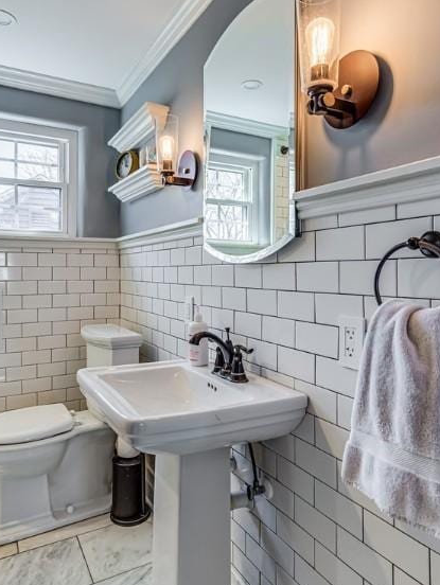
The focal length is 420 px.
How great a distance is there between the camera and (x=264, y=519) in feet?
4.84

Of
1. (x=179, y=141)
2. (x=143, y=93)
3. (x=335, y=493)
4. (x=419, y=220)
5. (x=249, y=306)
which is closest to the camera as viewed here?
(x=419, y=220)

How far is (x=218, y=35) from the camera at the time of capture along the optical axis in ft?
5.48

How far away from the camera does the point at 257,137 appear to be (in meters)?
1.40

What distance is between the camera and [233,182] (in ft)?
5.03

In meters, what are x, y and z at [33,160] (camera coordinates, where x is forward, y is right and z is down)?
(2.69, -1.24, -0.88)

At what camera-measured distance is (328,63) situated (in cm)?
101

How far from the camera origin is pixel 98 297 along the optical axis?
9.19ft

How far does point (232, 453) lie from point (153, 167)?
1.35 m

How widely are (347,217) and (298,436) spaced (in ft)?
2.20

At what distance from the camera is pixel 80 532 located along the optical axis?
6.87ft

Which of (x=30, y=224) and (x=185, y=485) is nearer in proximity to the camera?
(x=185, y=485)

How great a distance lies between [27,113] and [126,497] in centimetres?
232

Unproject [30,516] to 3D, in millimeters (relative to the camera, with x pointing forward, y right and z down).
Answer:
(2069, -926, 1087)

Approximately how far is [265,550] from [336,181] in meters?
1.24

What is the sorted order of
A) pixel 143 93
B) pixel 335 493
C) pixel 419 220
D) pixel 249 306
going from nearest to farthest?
pixel 419 220
pixel 335 493
pixel 249 306
pixel 143 93

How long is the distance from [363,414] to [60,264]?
226 cm

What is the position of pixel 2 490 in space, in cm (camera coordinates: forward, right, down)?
(201, -103, 94)

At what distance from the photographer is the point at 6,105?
2.47 meters

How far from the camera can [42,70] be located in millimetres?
2405

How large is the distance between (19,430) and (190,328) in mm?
1047

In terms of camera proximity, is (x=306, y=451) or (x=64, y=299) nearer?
(x=306, y=451)
